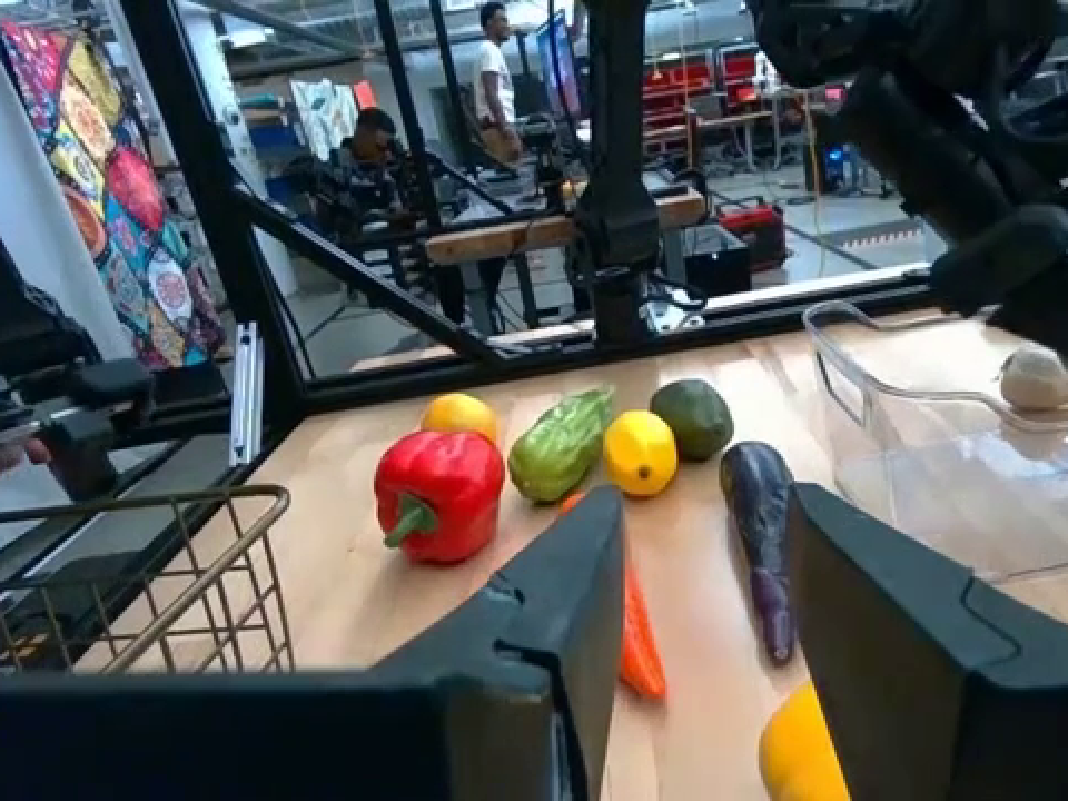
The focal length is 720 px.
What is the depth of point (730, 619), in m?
0.353
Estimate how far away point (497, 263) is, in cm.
221.7
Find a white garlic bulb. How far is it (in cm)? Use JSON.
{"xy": [1042, 388], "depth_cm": 48.0}
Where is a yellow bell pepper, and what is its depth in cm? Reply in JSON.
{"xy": [799, 770], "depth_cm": 20.9}
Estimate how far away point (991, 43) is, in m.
0.337
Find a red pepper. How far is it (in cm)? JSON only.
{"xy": [439, 479], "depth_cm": 41.6}
